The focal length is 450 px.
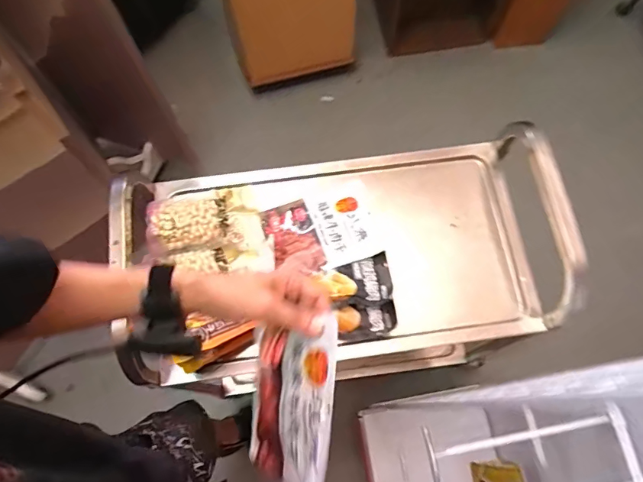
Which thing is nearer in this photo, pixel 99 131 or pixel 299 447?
pixel 299 447

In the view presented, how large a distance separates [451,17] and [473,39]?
14.0cm

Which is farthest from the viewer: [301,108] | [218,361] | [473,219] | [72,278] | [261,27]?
[301,108]

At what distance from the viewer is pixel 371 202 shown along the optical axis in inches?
34.47

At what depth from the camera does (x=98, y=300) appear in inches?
16.62

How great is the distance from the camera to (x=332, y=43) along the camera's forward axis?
5.474 feet

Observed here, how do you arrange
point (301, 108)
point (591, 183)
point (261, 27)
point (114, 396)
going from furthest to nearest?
point (591, 183) > point (301, 108) > point (261, 27) > point (114, 396)

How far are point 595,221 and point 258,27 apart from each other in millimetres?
1891

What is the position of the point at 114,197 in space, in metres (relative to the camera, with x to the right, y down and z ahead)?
(-0.362, -0.074, 0.805)

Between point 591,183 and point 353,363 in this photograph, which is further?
point 591,183

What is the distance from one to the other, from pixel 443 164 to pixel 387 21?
1058 mm

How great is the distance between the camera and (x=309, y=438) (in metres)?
0.417

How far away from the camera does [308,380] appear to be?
1.438 feet

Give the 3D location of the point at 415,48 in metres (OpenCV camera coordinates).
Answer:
(0.371, -0.748, 1.823)

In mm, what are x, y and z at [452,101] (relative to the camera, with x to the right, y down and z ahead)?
(604, -632, 2118)

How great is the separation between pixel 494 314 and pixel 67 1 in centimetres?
113.3

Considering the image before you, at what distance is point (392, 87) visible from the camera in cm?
196.8

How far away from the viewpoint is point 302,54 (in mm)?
1667

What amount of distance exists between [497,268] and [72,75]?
1.260 metres

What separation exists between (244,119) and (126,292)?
1.533m

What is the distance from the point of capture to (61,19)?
113.2 centimetres

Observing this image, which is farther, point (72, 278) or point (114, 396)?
point (114, 396)

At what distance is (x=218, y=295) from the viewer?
16.86 inches
